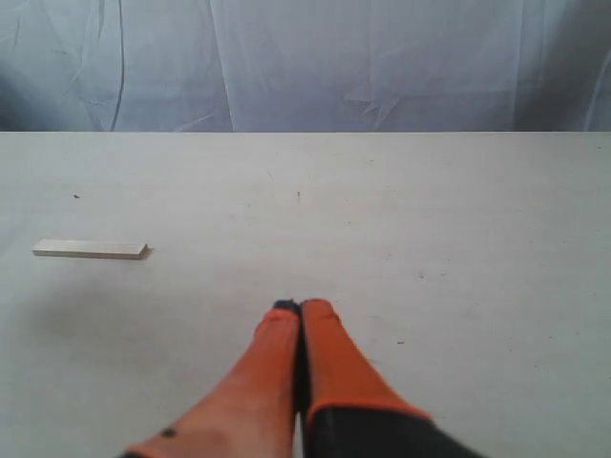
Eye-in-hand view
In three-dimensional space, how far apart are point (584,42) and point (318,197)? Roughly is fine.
47 cm

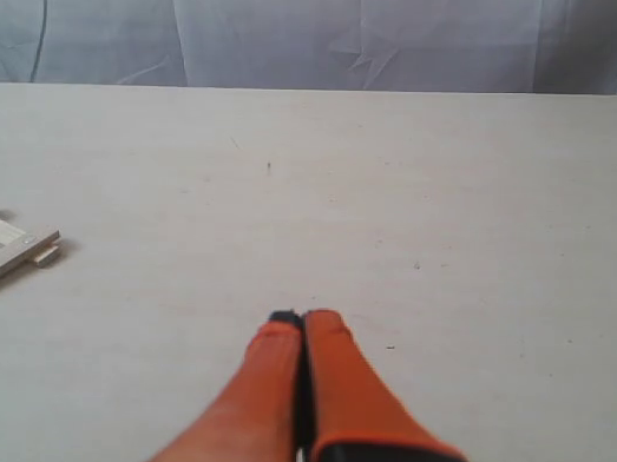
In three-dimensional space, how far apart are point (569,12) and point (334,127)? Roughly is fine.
34 cm

